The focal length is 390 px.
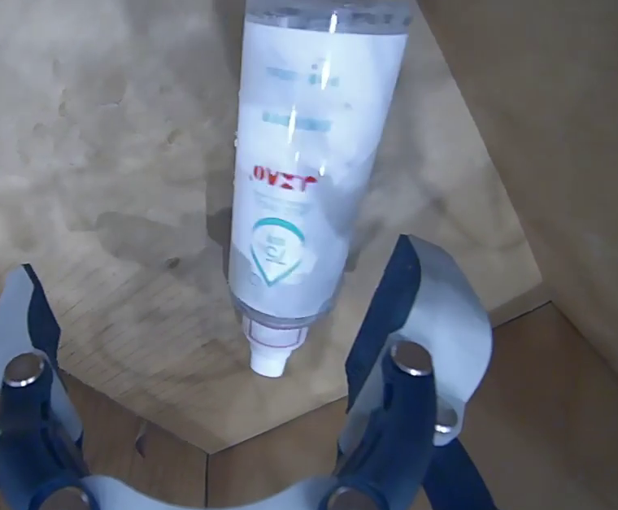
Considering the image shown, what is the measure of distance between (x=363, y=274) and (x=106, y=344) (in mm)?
129

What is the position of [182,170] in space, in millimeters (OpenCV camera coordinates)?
(-47, -30, 140)

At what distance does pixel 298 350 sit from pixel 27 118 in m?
0.158

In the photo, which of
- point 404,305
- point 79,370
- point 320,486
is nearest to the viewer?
point 320,486

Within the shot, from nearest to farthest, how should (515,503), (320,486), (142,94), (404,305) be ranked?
(320,486) < (404,305) < (142,94) < (515,503)

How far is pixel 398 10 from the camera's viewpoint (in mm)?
98

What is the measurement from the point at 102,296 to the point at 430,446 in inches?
5.86

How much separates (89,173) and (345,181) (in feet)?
0.312

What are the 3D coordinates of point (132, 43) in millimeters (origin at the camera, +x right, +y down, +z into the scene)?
(-55, -66, 112)

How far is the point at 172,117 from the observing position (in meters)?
0.127

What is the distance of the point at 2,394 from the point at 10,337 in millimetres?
17

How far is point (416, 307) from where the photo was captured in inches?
3.61

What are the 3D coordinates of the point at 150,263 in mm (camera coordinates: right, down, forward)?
(-68, 5, 163)

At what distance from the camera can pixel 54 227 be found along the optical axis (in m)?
0.146

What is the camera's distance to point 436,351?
8.8 centimetres

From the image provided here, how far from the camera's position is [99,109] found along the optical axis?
0.401 feet

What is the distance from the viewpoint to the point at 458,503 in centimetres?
8.5

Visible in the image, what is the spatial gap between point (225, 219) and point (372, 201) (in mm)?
58

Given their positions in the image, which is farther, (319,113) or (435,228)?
(435,228)

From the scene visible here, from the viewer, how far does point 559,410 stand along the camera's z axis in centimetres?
16.9

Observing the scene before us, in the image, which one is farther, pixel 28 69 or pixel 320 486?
pixel 28 69

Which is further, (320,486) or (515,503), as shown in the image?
(515,503)

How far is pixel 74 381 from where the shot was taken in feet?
0.654
